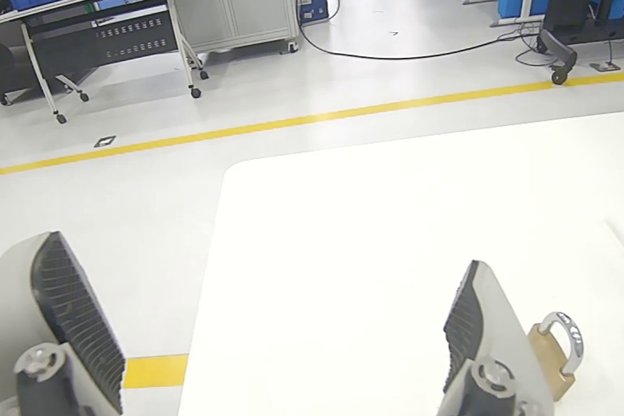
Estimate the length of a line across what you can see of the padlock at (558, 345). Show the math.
Real span ≈ 4.4 cm
Endpoints: (545, 317), (574, 381)
Apparent span = √((574 − 545)² + (381 − 317)²) = 70 px
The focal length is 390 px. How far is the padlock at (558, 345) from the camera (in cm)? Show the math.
Depth = focal length × real span ÷ apparent span = 390 × 4.4 ÷ 70 = 24.5 cm
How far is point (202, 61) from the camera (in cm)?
323.4
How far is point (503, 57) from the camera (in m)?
2.322
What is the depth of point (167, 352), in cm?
123.1
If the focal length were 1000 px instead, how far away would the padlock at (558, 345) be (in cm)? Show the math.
Depth = focal length × real span ÷ apparent span = 1000 × 4.4 ÷ 70 = 62.9 cm
